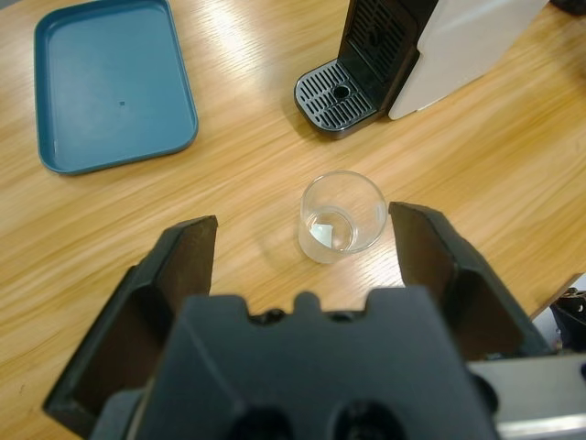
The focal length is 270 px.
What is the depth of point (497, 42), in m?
0.290
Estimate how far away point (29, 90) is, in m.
0.312
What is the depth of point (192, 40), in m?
0.343
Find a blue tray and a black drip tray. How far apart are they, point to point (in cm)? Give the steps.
Blue tray: at (114, 101), depth ≈ 31.5 cm
Black drip tray: at (330, 100), depth ≈ 31.1 cm
Difference in the image plane ≈ 25.2 cm
Depth difference = 31.5 − 31.1 = 0.4 cm
Total distance = √(difference in the image plane² + depth difference²) = √(25.2² + 0.4²) = 25.2 cm
